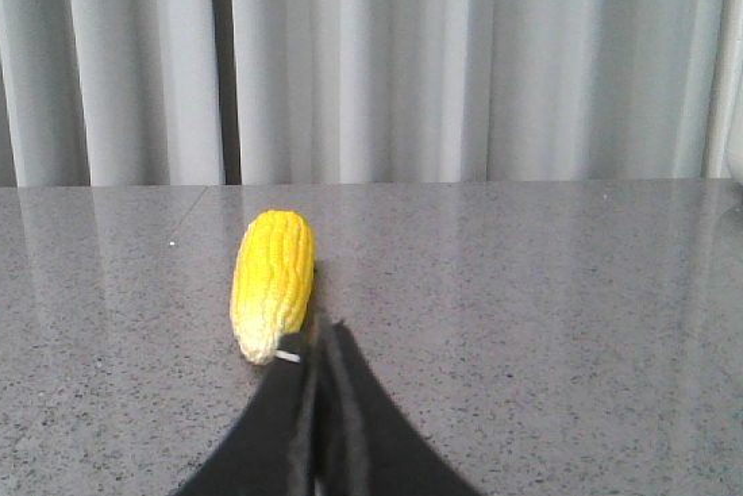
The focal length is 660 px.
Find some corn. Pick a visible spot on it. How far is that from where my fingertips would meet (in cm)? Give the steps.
Where the fingertips would meet: at (323, 380), depth: about 11.7 cm
Corn: at (273, 277), depth: about 38.1 cm
Ahead = object depth - fingertip depth = 38.1 - 11.7 = 26.4 cm
Right of the fingertips: about -2.2 cm
Down from the fingertips: about 1.4 cm
Total distance = sqrt(ahead^2 + right^2 + down^2) = sqrt(26.4^2 + (-2.2)^2 + 1.4^2) = 26.5 cm
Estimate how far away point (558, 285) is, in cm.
46.2
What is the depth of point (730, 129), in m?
0.68
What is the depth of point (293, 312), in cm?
36.4
